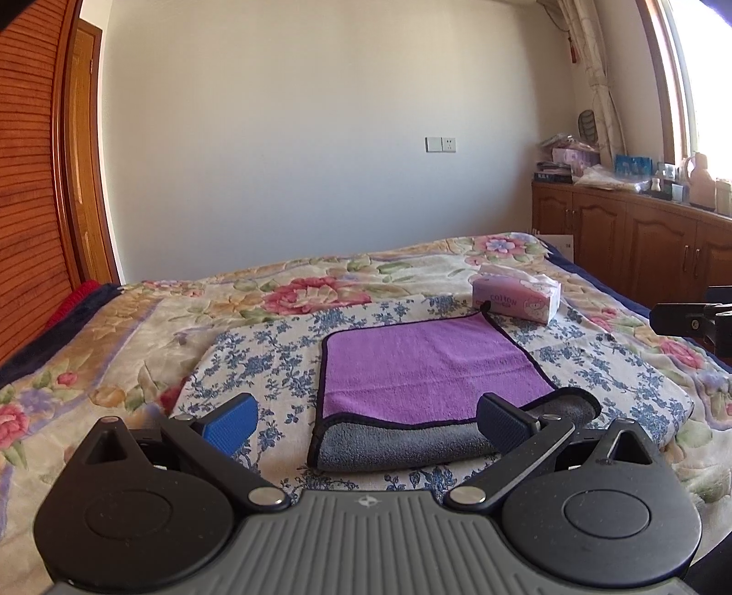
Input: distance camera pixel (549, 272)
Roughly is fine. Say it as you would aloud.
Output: Eighty-five centimetres.
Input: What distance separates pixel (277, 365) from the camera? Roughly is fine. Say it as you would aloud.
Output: Forty-nine centimetres.
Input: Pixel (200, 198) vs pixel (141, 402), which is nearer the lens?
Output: Pixel (141, 402).
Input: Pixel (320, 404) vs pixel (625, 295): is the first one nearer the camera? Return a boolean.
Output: True
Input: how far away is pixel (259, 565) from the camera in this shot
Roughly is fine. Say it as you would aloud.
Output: Four centimetres.
